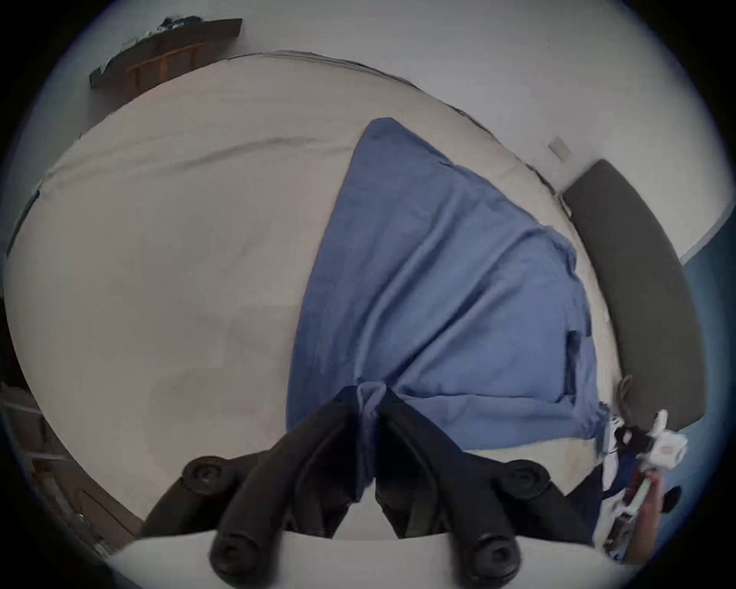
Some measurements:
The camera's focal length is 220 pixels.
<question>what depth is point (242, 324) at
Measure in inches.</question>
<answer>5.1</answer>
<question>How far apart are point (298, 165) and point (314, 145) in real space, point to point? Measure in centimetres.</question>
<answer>5.4</answer>
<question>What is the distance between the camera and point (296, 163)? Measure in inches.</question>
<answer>7.9</answer>
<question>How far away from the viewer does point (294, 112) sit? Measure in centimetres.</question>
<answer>25.5</answer>
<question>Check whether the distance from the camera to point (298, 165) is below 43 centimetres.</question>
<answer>yes</answer>
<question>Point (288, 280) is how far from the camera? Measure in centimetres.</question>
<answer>15.2</answer>
